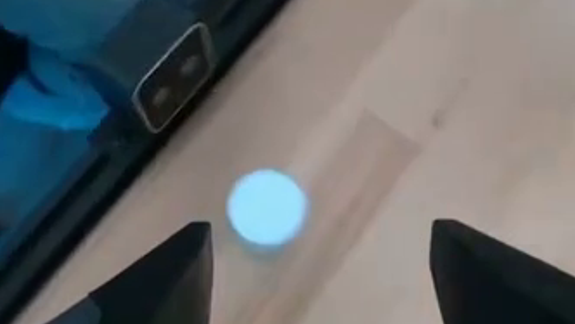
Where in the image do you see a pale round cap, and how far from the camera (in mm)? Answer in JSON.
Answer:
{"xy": [267, 208], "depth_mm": 202}

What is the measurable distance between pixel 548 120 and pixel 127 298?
0.849 feet

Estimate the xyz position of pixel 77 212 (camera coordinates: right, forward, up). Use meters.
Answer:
(-0.097, 0.258, -0.023)

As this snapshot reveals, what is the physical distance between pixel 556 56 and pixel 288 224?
7.13 inches

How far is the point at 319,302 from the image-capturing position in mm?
254

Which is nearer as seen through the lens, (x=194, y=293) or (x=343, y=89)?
(x=194, y=293)

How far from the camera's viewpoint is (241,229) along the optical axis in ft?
0.654

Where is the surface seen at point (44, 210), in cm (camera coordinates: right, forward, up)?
(-11.2, 25.7, -2.2)

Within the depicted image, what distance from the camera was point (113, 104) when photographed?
232 millimetres

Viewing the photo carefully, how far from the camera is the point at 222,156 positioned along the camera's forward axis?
27.2cm

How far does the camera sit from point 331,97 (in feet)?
0.922

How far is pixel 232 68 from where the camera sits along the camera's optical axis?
28.5 centimetres

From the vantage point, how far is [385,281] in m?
0.257

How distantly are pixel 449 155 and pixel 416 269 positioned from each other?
58 mm

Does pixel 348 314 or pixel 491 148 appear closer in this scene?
pixel 348 314

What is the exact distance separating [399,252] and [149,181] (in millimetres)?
122

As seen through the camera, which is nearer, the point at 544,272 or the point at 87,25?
the point at 544,272

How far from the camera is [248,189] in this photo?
0.668 ft
